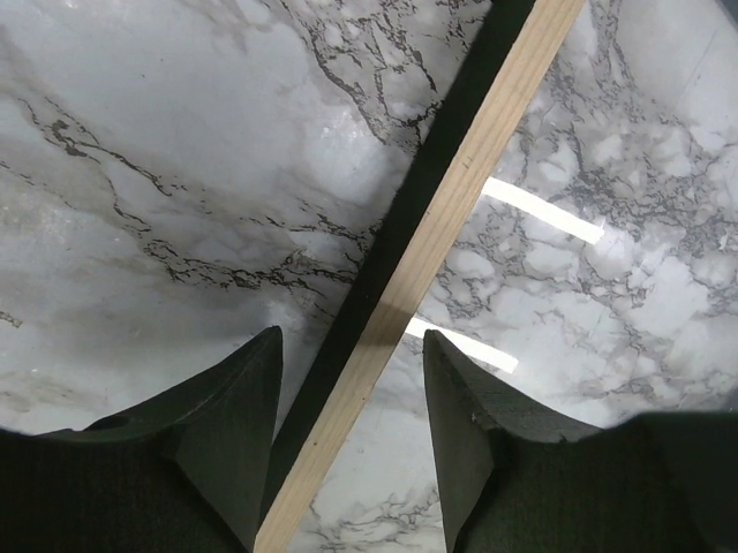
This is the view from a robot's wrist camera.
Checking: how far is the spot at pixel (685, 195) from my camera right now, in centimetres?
~21.0 centimetres
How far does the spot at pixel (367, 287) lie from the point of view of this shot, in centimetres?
~16.4 centimetres
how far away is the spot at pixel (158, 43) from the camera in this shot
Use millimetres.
~111 millimetres
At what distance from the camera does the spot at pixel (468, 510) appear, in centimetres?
~8.3 centimetres
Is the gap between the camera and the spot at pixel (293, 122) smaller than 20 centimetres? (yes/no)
yes
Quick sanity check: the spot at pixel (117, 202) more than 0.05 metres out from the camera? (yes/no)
yes
